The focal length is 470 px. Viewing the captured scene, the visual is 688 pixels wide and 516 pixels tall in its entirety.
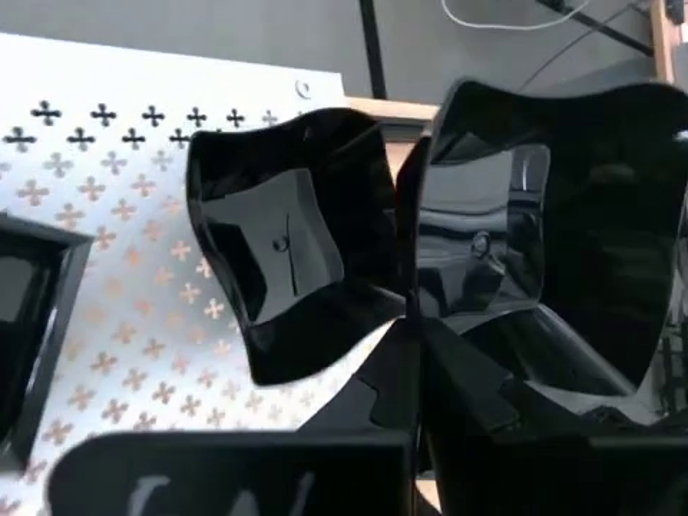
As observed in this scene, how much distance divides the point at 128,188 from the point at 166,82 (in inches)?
1.66

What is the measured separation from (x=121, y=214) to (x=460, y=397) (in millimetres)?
135

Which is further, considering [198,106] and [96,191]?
[198,106]

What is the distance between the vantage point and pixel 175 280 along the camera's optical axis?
0.561ft

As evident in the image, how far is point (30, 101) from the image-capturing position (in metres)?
0.146

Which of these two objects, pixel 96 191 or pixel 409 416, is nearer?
pixel 409 416

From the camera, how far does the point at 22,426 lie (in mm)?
127

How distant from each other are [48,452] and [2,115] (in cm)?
10.0

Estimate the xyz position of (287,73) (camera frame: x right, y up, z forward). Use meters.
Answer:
(-0.024, 0.080, 0.204)

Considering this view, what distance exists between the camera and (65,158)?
151mm

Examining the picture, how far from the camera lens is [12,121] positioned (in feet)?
0.470

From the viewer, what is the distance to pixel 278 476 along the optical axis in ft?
0.112

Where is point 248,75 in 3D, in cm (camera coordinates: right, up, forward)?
(-3.9, 7.5, 19.4)

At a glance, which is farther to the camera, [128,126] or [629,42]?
[629,42]

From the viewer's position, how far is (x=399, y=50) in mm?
1586

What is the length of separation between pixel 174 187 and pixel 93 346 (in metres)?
0.060

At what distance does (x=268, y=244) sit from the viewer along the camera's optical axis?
19.3 cm

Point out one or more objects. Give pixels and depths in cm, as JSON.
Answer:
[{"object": "similar plate", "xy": [297, 235], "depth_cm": 20.2}]
